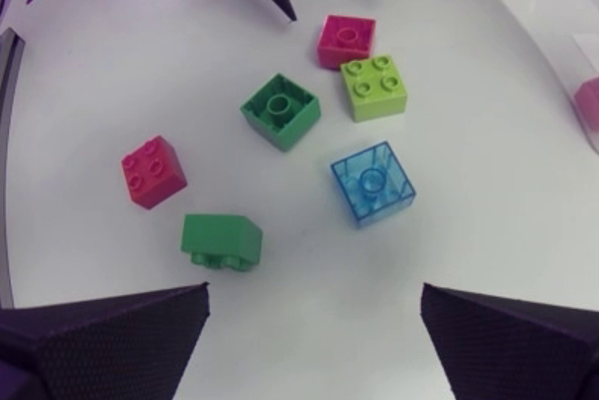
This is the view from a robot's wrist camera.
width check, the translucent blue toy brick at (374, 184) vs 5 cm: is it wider No
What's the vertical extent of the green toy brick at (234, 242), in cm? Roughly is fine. Roughly 3 cm
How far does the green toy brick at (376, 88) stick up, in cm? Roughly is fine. Roughly 2 cm
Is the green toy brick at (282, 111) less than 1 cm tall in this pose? No
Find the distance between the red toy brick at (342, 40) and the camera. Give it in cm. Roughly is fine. Roughly 20 cm
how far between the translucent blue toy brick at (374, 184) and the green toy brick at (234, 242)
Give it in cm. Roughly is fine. Roughly 7 cm
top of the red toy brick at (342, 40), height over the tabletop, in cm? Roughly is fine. Roughly 2 cm
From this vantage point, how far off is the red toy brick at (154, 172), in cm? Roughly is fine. Roughly 18 cm
